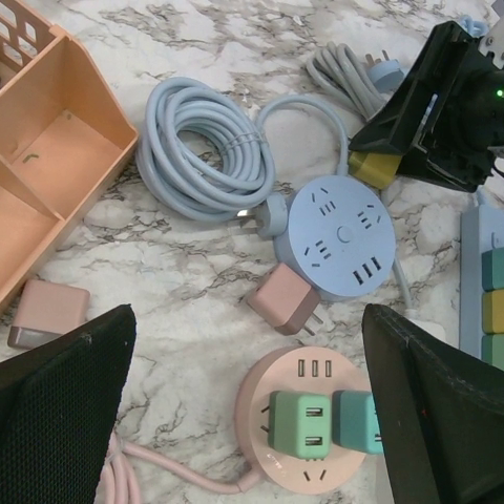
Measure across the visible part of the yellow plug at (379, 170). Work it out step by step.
Actual span ≈ 4.2 cm
Endpoints: (350, 169), (395, 172)
Span in pixels = √((395 − 350)² + (172 − 169)²) = 45 px
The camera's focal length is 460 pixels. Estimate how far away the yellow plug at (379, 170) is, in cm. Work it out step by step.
Distance = focal length × actual span ÷ span in pixels = 460 × 4.2 ÷ 45 = 42.9 cm
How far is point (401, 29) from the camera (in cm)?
52.0
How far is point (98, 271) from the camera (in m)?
0.331
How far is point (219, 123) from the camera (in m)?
0.358
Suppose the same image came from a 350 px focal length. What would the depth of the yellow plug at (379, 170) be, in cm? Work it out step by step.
Distance = focal length × actual span ÷ span in pixels = 350 × 4.2 ÷ 45 = 32.7 cm
